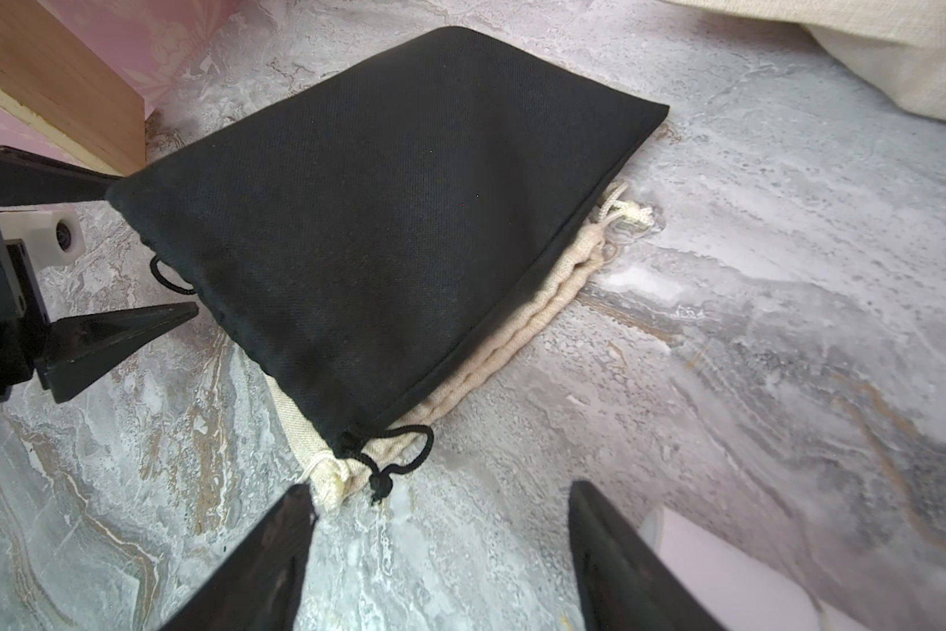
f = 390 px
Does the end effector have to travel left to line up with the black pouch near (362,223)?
Yes.
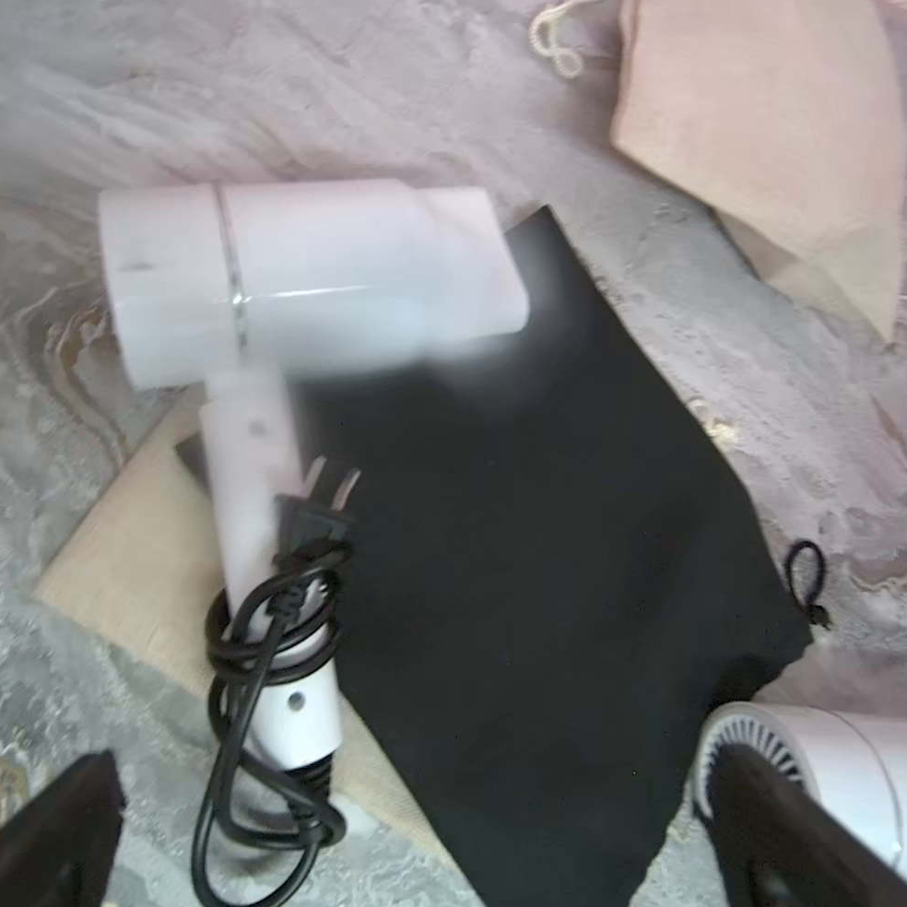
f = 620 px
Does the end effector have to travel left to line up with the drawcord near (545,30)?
No.
